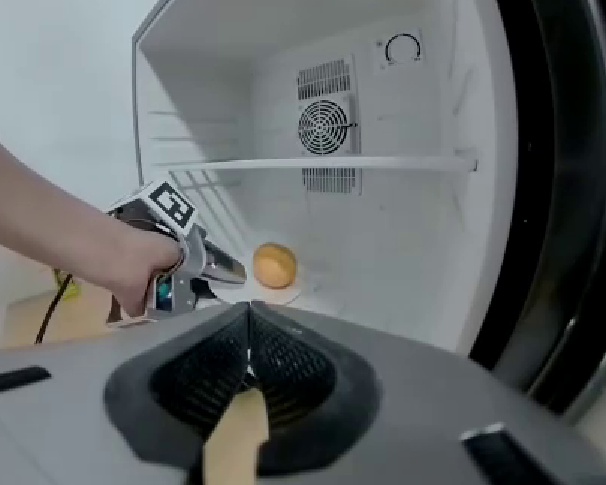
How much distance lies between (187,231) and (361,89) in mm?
280

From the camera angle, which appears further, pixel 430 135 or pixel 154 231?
pixel 430 135

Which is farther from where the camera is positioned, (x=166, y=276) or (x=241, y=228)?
(x=241, y=228)

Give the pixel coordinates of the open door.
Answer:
(591, 117)

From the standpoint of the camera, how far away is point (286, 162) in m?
0.163

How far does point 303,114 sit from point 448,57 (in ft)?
0.688

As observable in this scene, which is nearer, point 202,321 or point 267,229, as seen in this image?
point 202,321

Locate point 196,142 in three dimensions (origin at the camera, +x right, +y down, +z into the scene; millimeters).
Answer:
(-167, -155, 307)

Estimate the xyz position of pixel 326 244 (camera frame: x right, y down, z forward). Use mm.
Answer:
(39, 4, 376)

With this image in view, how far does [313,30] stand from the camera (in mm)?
225

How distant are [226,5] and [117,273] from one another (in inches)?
11.81

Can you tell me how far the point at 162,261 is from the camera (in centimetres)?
19.4

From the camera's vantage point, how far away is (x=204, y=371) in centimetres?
8.3

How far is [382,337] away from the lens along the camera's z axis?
0.092m

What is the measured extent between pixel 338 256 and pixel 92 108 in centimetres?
63.3

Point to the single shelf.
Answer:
(329,163)

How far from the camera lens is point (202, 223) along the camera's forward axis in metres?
0.357

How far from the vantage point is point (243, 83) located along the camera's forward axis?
0.332 meters

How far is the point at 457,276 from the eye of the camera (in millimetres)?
278
